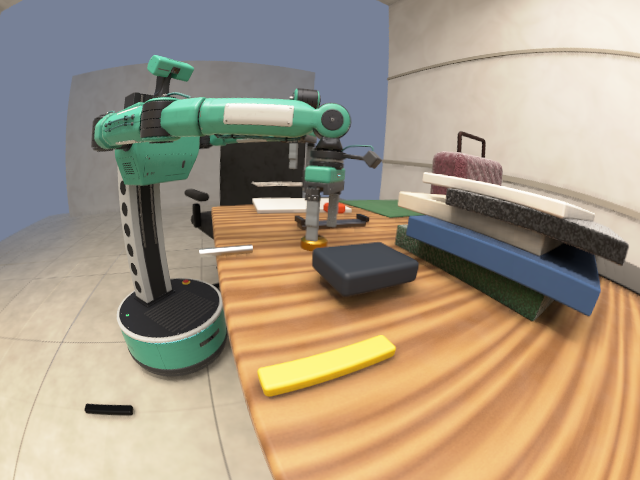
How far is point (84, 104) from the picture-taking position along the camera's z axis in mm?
2919

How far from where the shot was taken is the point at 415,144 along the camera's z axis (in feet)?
7.256

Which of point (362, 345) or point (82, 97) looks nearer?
point (362, 345)

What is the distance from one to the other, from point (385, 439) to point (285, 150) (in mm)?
1459

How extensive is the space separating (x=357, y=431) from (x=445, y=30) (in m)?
2.787

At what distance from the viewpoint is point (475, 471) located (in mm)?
91

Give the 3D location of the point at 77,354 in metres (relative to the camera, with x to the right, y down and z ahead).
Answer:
(-1.350, 0.638, 0.788)

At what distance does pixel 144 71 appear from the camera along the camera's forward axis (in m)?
3.352

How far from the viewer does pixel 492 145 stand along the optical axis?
1471mm

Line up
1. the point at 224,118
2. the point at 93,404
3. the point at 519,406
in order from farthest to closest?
the point at 93,404
the point at 224,118
the point at 519,406

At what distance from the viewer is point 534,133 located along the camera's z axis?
113.1cm

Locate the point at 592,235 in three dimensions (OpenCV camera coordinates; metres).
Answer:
(0.340, -0.006, 0.172)

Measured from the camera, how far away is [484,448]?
107 millimetres

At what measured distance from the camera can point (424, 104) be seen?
79.02 inches

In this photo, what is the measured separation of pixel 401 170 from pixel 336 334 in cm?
249.3

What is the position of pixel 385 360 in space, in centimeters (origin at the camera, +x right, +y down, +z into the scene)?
(6.3, 11.7, 21.4)

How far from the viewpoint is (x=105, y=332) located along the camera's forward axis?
1.028m

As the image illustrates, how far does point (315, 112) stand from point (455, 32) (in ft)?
7.629

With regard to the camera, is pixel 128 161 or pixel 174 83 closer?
pixel 128 161

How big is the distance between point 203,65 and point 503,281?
584.8cm

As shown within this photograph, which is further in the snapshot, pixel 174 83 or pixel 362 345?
pixel 174 83

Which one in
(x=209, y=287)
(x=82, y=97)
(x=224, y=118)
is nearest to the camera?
(x=224, y=118)

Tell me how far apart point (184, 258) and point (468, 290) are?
2.443 metres
